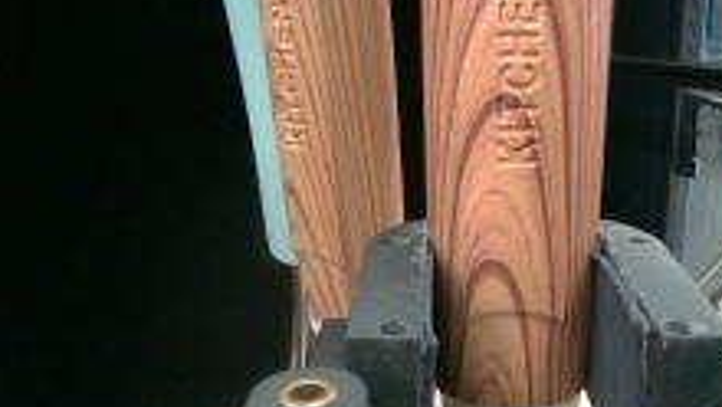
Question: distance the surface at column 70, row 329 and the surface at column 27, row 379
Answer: 9.5 centimeters

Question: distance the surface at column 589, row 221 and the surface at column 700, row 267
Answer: 193.2 centimeters

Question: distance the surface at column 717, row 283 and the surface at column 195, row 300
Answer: 143.0 centimeters

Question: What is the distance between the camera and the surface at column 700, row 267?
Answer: 180.4 centimeters

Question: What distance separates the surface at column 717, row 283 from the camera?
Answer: 189.4 centimeters

